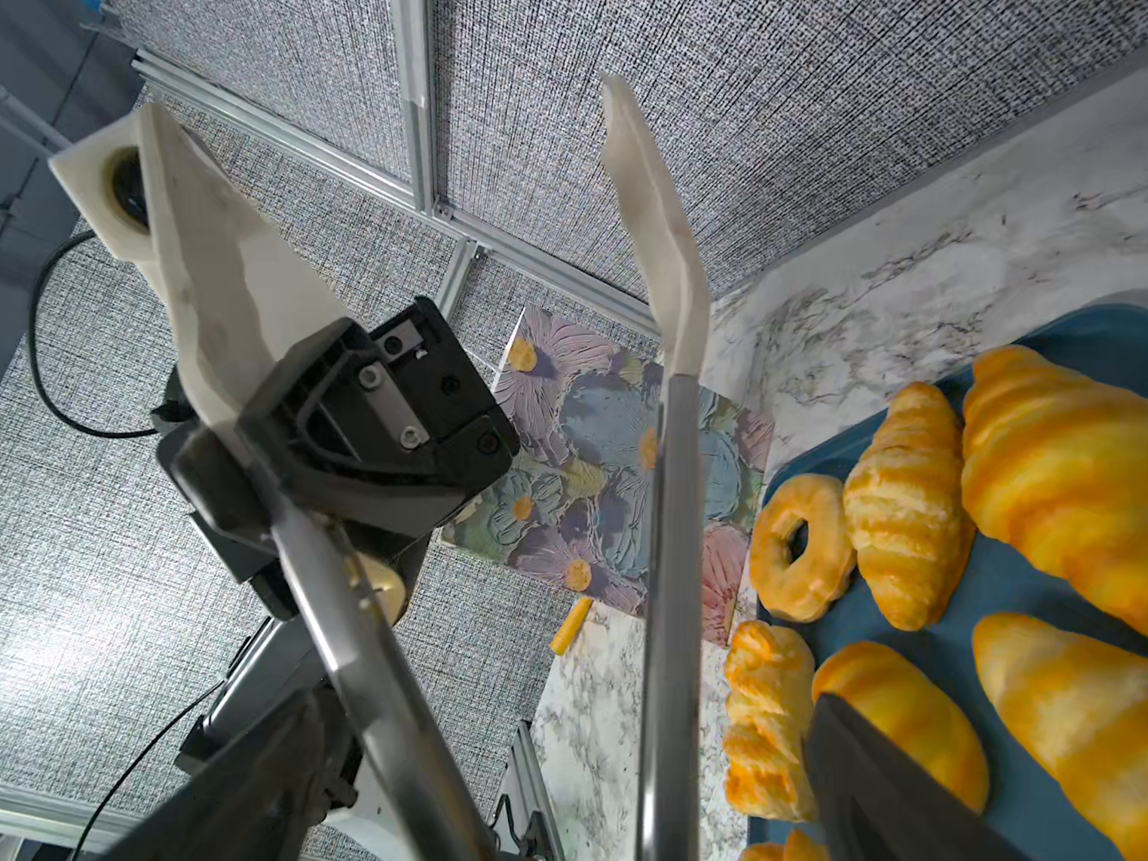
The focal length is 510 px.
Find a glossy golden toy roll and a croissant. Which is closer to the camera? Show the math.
Glossy golden toy roll: at (913, 532), depth ≈ 27.4 cm
Croissant: at (1079, 479), depth ≈ 20.6 cm
Depths: 20.6 < 27.4
Answer: croissant
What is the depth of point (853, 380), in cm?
42.0
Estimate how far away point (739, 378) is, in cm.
60.8
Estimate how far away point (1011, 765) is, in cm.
22.7
